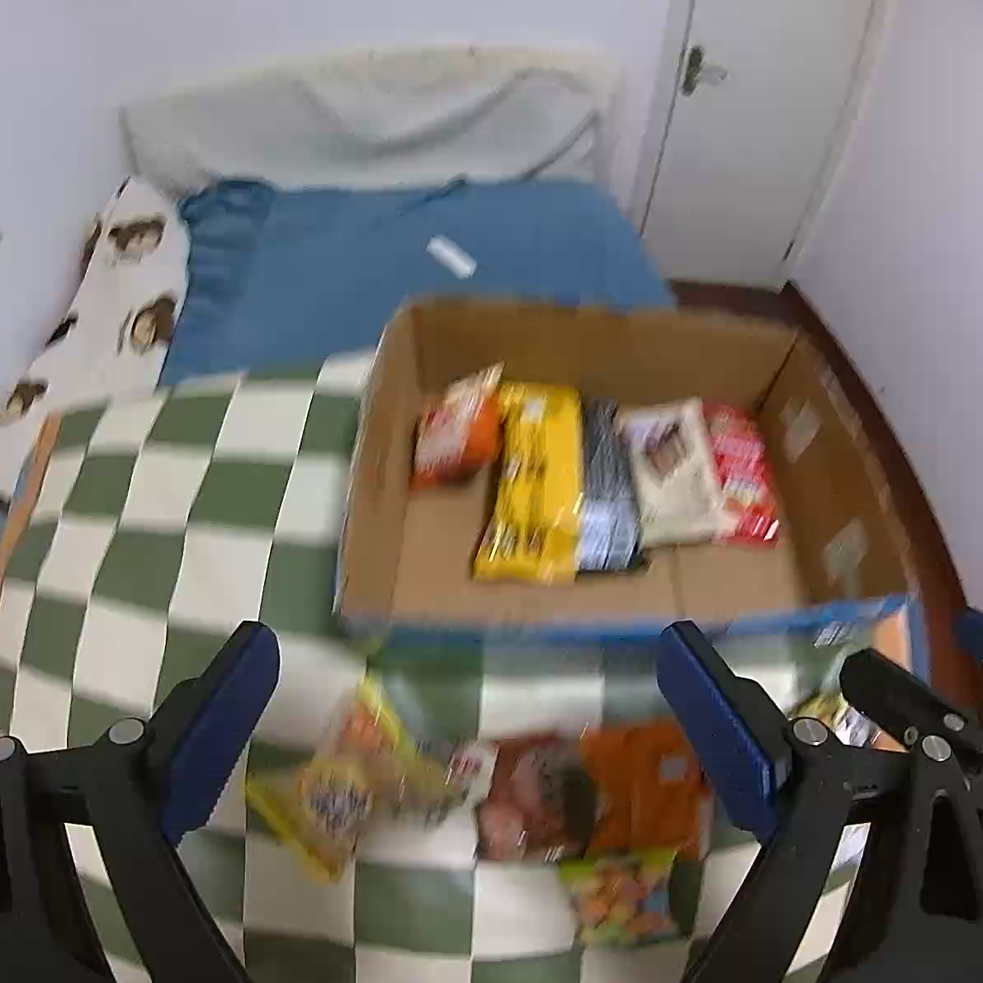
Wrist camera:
width of the yellow snack bag seen at (532, 538) in scene - 5.8 cm
the green-and-white checked cloth seen at (188, 512) ↔ the yellow snack bag seen at (532, 538) distance - 26.7 cm
foreground pick, the yellow snack bag seen at (532, 538) vs the red snack packet seen at (734, 437) - the yellow snack bag
